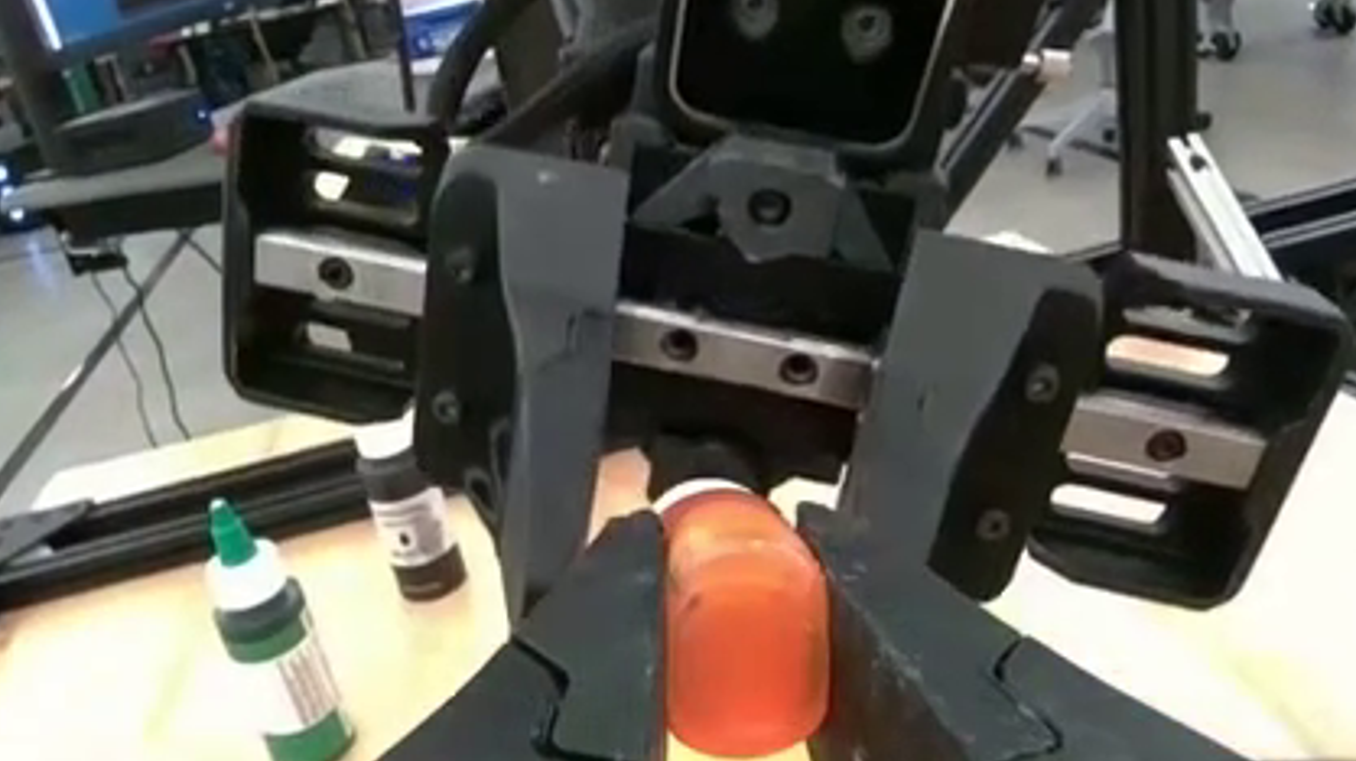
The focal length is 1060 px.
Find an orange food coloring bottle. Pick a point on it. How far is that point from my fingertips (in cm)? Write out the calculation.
Where the fingertips would meet: pixel (718, 540), depth ≈ 11.0 cm
Orange food coloring bottle: pixel (736, 619), depth ≈ 8.8 cm
Ahead = object depth − fingertip depth = 8.8 − 11.0 = -2.2 cm
Right of the fingertips ≈ 0.0 cm
Down from the fingertips ≈ 0.3 cm
Straight-line distance = √(ahead² + right² + down²) = √((-2.2)² + 0.0² + 0.3²) = 2.2 cm
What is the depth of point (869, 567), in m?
0.089
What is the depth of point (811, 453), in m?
0.182
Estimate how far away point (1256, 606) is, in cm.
41.4
